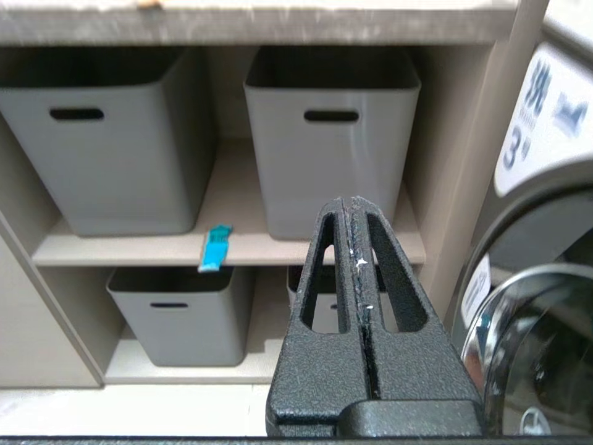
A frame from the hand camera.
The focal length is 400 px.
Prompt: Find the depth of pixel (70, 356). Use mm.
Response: Approximately 913 millimetres

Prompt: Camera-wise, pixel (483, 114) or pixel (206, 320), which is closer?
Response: Pixel (483, 114)

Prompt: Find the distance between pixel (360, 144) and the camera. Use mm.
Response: Approximately 601 millimetres

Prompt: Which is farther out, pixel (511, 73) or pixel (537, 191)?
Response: Pixel (511, 73)

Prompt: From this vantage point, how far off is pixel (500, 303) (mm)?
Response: Approximately 422 millimetres

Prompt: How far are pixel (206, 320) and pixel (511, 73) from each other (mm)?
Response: Approximately 724 millimetres

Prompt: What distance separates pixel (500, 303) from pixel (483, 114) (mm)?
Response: Approximately 229 millimetres

